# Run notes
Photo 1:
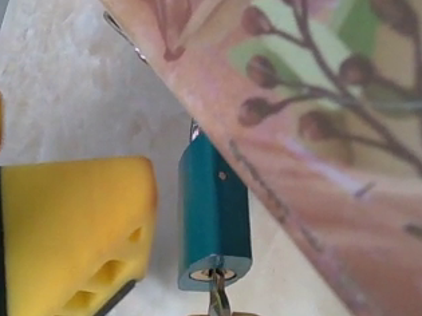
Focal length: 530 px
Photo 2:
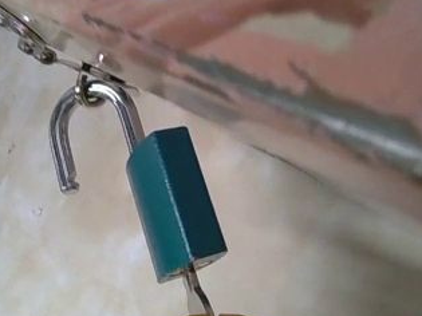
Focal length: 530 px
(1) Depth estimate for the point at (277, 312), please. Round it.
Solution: 5 in
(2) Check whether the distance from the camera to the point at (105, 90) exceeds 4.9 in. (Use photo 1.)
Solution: yes
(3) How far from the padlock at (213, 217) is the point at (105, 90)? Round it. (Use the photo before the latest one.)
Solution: 9 in
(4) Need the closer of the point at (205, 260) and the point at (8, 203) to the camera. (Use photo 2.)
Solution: the point at (205, 260)
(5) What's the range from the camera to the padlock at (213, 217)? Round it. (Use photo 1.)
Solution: 3 in
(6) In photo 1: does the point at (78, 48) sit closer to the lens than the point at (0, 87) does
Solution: yes
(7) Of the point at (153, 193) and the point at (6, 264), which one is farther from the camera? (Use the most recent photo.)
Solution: the point at (6, 264)
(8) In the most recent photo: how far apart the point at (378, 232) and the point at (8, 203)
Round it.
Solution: 7 in
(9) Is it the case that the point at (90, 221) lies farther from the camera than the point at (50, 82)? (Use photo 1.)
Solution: no
